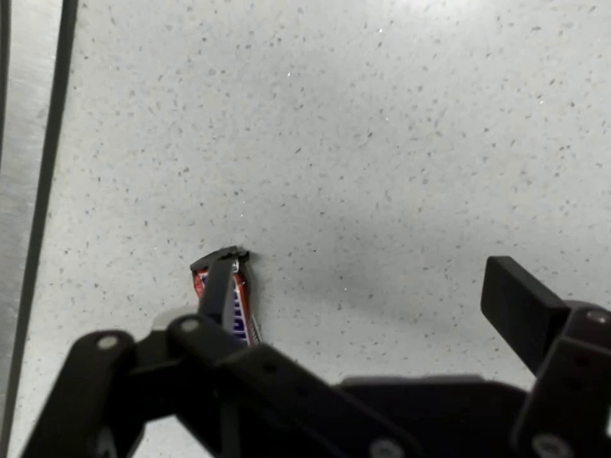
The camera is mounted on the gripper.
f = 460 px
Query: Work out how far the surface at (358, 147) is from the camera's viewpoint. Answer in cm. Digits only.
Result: 26.0
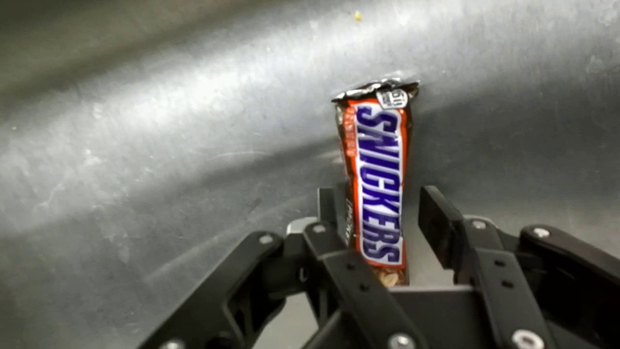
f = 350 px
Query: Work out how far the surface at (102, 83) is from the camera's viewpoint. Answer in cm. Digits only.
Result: 17.8
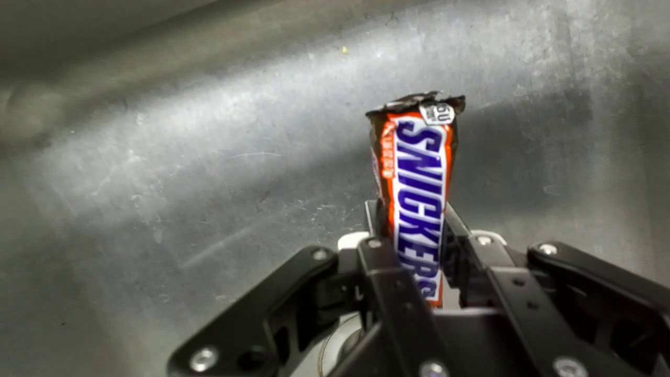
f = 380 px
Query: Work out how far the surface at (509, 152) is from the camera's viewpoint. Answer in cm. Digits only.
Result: 23.4
